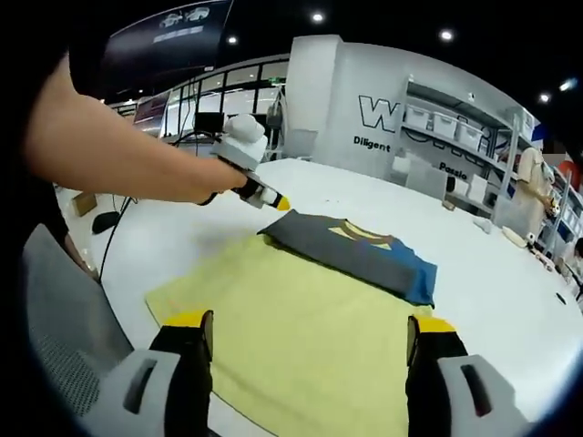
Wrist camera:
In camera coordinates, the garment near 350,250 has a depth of 35.9 cm.
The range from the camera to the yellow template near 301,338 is 19.8 cm.
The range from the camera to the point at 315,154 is 239.9 cm.
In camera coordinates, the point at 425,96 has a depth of 157.0 cm.
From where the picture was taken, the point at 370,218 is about 52.4 cm away.
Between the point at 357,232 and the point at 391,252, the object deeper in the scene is the point at 357,232.
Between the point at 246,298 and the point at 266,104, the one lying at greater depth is the point at 266,104.
